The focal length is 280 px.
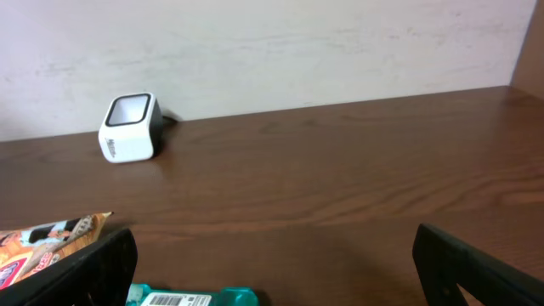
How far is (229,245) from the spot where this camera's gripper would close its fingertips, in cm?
22.8

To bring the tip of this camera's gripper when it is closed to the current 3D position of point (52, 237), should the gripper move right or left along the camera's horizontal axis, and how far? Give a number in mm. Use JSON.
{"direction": "left", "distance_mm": 210}

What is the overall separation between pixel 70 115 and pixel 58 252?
0.455m

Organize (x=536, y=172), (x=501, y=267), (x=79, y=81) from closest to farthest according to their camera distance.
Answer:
(x=501, y=267) < (x=536, y=172) < (x=79, y=81)

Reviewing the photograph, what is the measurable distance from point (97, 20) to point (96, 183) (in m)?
0.302

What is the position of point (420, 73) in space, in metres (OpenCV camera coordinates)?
(0.318, -0.165, 0.578)

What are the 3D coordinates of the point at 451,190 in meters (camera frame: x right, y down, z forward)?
(0.229, 0.049, 0.344)

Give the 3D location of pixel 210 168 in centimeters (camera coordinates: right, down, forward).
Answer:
(-9.5, 2.7, 44.2)

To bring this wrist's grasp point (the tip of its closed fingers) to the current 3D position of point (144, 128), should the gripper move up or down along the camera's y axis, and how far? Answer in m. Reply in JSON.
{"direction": "up", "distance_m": 0.073}

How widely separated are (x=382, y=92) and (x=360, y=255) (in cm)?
42.2

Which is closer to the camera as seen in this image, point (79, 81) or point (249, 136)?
point (249, 136)

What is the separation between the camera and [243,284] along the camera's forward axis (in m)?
0.264

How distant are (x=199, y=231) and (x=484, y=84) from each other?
65.7 cm

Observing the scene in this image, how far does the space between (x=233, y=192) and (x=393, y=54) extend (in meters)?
0.428

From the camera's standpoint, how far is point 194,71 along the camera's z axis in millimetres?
560

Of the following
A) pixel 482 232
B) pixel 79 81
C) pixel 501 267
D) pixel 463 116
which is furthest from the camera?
pixel 79 81

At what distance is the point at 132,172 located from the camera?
457mm

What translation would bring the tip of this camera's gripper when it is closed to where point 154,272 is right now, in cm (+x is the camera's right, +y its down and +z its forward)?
(-12.0, 9.1, 19.0)

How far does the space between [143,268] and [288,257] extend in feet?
0.508

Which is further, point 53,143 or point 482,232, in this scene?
point 53,143

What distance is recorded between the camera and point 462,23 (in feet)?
1.732

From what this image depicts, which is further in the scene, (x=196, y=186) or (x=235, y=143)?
(x=235, y=143)

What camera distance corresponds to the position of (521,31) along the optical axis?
53.9 cm

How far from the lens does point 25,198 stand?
42.7cm

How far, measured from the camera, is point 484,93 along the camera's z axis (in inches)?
22.74

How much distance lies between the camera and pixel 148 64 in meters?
0.549

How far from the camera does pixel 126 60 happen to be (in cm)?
54.4
